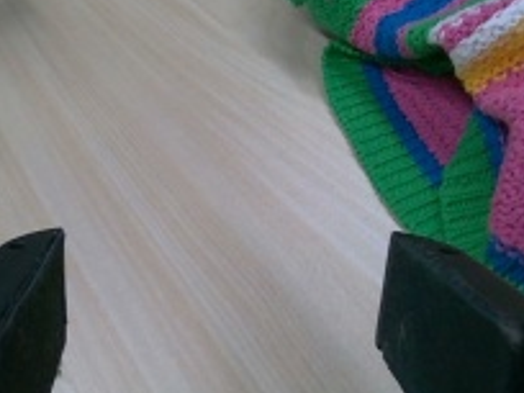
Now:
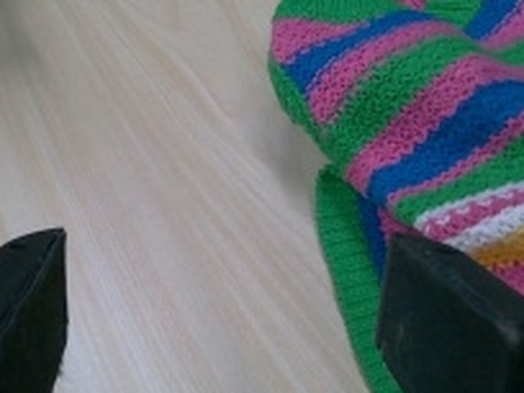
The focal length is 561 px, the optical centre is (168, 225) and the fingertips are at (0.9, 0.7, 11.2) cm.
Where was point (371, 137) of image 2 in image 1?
out of view
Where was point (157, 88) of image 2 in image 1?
[157, 17]
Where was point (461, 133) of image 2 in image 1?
out of view
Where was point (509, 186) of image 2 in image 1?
out of view
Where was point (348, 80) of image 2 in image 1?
out of view
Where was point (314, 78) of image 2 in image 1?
out of view
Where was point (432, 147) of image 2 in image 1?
out of view
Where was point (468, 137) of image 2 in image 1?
out of view
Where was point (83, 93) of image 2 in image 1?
[83, 32]
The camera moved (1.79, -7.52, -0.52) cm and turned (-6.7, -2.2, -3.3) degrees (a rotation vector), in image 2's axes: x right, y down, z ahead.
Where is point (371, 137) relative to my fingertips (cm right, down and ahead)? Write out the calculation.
Same point in image 1: out of view, so can't triangulate
Depth by eye: about 20.1 cm
Right of the camera = (x - centre x) * depth / focal length = (371 - 168) * 20.1 / 561 = 7.3 cm
Down from the camera = (y - centre y) * depth / focal length = (137 - 225) * 20.1 / 561 = -3.2 cm
From the fingertips = (right, down, depth) - fingertips = (7.3, -3.2, 20.1) - (0.9, 0.7, 11.2) = (6.4, -3.9, 8.9) cm
Would closing now pinch that exact spot? no
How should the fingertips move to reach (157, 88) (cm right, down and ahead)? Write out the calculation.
Same point in image 1: (157, 17)
Lens distortion: small
Without the rotation = (157, 17) rotated by (6.7, 2.2, 3.3) degrees = (193, -61)
Parallax in y = -61 - 88 = -149 px
Pixels from centre = -61 - 225 = -286 px
Depth = (focal length * move down - pixels from centre * move ahead) / parallax = (561 * (-7.52) - (-286) * (-0.52)) / (-149) = (-4218.72 - 148.72) / (-149) = -4367.44 / (-149) = 29.3 cm
Right of the camera = (x - centre x) * depth / focal length = (157 - 168) * 29.3 / 561 = -0.6 cm
Down from the camera = (y - centre y) * depth / focal length = (88 - 225) * 29.3 / 561 = -7.2 cm
From the fingertips = (right, down, depth) - fingertips = (-0.6, -7.2, 29.3) - (0.9, 0.7, 11.2) = (-1.5, -7.9, 18.1) cm
Would closing now pinch that exact spot? no
